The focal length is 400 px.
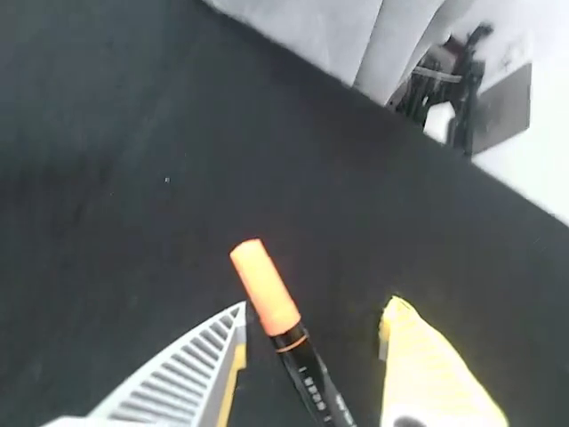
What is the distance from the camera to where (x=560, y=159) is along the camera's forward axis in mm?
873

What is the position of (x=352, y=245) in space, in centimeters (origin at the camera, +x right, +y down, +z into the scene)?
(7.0, 3.2, 36.3)

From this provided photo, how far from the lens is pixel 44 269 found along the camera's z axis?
0.882 feet

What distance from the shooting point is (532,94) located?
101.8 cm

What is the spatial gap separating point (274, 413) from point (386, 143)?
26.6 centimetres

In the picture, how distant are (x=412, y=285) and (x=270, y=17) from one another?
28.6 centimetres

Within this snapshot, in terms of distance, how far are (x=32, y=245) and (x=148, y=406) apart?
0.775 feet

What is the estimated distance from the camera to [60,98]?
0.299 meters

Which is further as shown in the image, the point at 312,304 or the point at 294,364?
the point at 312,304

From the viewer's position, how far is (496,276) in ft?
1.372

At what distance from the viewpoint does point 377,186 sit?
0.389 meters

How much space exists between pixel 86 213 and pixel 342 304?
0.702 feet

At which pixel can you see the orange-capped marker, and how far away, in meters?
(268, 288), 0.118 meters

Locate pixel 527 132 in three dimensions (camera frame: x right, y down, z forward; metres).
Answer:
(0.613, -0.188, 0.984)

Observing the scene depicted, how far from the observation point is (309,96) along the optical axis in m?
0.386

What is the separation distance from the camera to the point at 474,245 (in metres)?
0.417

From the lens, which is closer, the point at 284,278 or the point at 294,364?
the point at 294,364

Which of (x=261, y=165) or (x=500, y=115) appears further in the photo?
(x=500, y=115)
